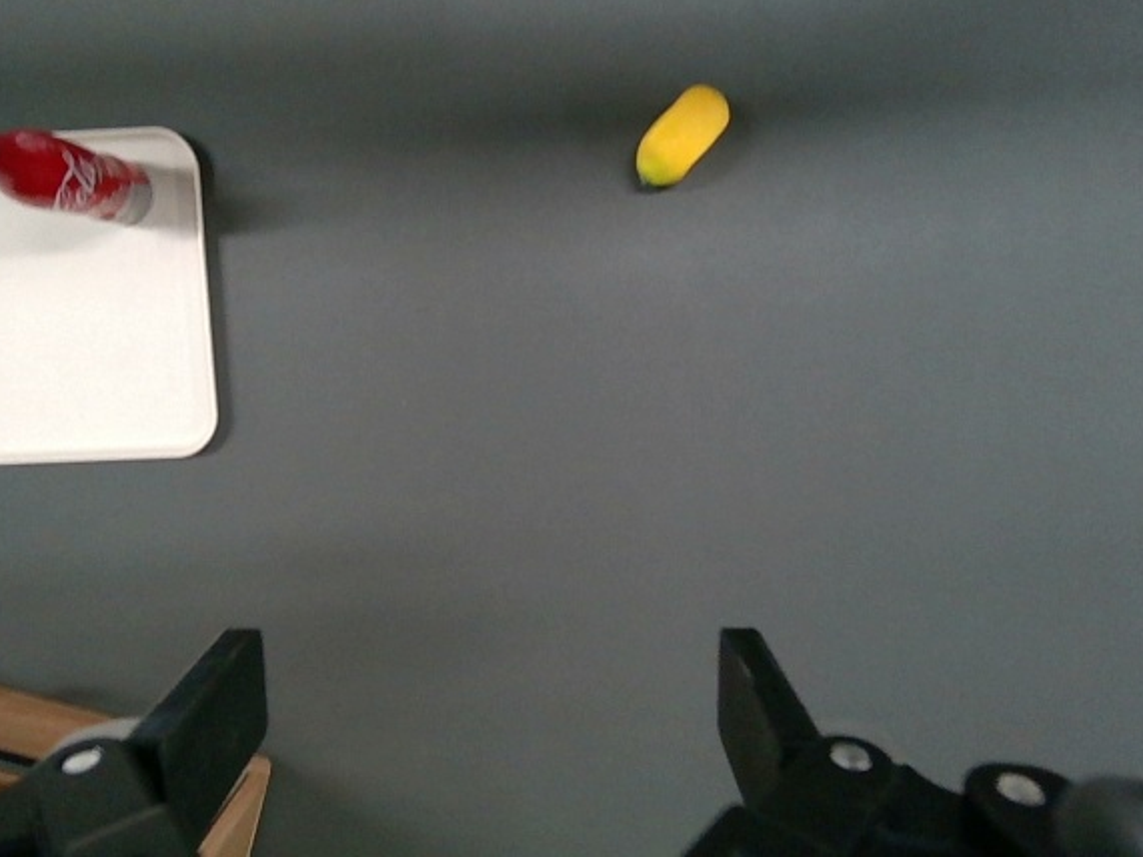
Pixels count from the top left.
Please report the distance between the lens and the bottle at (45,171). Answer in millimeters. 504 mm
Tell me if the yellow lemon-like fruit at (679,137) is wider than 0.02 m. yes
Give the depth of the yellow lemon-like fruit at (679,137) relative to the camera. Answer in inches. 22.5 in
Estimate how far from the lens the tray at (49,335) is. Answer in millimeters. 637 mm
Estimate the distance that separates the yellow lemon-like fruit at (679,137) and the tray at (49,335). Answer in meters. 0.535 m
